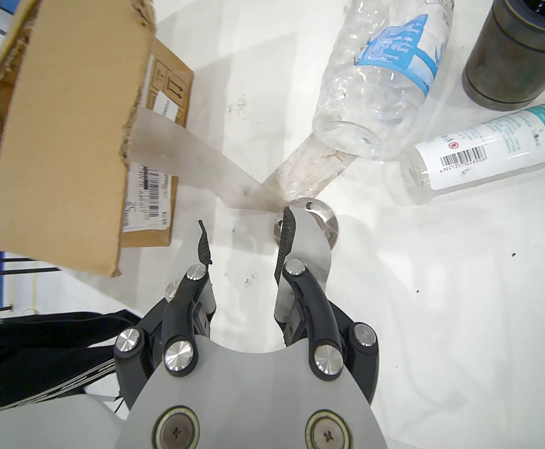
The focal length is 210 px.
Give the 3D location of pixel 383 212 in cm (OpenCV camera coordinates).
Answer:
(9.4, -0.4, 15.6)

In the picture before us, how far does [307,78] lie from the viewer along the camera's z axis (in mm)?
193

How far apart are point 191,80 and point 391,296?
0.325 metres

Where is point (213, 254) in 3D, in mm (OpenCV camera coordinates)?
(-54, 41, 227)

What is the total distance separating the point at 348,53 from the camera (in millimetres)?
126

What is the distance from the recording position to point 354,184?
16.8cm

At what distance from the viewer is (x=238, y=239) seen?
214 millimetres

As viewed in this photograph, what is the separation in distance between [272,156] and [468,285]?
0.612 ft

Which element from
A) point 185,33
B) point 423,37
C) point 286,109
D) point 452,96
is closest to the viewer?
point 423,37

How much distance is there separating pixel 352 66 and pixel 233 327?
0.238 m

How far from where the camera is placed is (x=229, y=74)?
23.8 centimetres

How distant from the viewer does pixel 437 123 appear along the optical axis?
0.468ft

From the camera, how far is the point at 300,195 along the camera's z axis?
18.6 centimetres

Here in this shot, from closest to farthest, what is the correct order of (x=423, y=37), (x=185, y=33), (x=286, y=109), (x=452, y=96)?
(x=423, y=37), (x=452, y=96), (x=286, y=109), (x=185, y=33)

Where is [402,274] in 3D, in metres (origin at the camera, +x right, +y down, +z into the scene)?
(0.104, 0.042, 0.146)

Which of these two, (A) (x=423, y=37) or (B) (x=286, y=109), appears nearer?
(A) (x=423, y=37)

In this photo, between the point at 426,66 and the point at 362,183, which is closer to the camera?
the point at 426,66

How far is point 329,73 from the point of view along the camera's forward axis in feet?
0.431

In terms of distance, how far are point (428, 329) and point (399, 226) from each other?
0.076m

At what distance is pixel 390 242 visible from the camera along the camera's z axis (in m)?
0.152

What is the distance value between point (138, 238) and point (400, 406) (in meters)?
0.275

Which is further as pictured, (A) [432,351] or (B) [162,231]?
(B) [162,231]

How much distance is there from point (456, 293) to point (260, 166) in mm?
189
